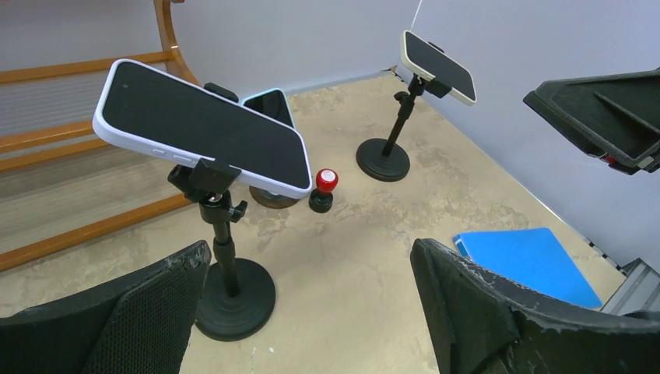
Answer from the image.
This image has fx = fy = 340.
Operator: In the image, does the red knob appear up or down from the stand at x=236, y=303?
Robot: up
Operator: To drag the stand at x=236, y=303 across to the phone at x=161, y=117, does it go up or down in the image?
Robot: up
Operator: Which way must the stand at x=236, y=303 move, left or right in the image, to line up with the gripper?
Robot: right
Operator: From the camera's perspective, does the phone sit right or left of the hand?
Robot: left
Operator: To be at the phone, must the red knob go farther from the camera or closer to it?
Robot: closer
